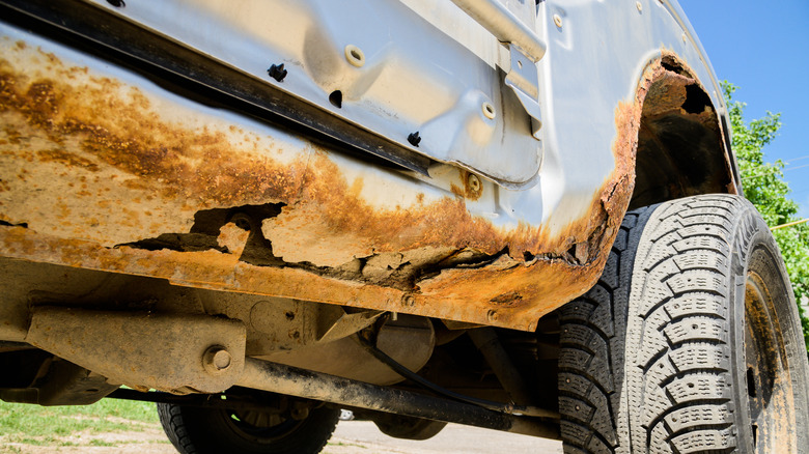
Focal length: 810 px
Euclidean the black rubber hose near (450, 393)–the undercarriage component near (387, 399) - 13.3 centimeters.
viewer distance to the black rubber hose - 106.4 centimeters.
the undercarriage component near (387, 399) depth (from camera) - 96.0 centimeters.
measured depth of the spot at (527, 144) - 79.1 centimeters.
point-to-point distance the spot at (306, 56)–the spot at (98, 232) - 20.6 centimeters.
